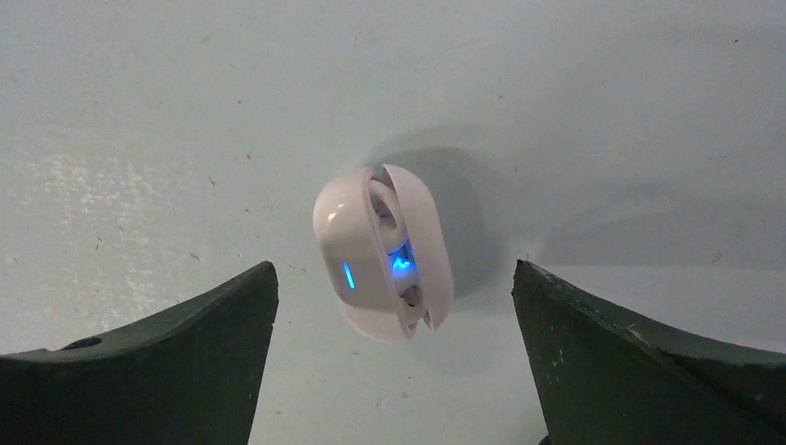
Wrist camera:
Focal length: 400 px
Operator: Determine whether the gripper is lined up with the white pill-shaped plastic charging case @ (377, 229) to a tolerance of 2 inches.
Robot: yes
